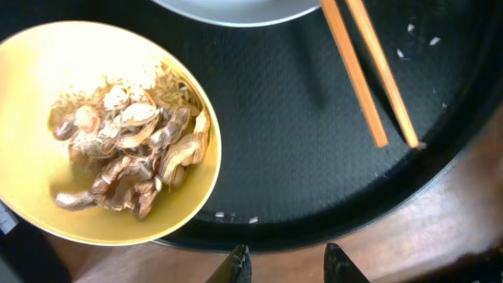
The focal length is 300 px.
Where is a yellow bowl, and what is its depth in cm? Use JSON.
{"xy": [61, 51], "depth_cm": 14.4}
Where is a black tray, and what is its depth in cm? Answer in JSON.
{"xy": [309, 180], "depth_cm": 23.1}
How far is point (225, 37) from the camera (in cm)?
19.0
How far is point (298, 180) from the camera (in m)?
0.23
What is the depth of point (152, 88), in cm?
18.5
